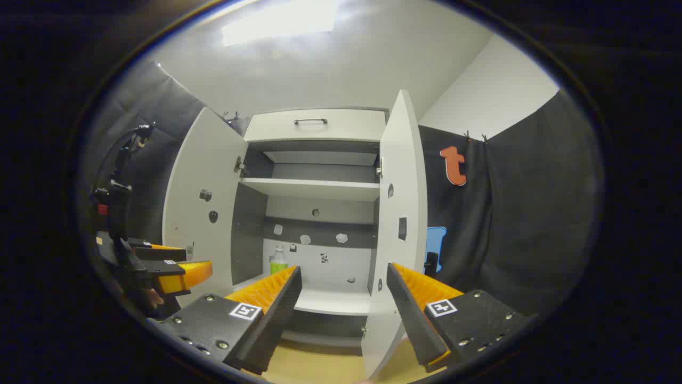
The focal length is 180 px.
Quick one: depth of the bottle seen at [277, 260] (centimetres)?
51.8cm
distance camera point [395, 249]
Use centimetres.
29.5cm
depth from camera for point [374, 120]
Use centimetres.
54.6cm
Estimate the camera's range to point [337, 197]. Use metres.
0.701m
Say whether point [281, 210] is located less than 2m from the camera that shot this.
Yes
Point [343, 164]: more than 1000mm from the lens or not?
No
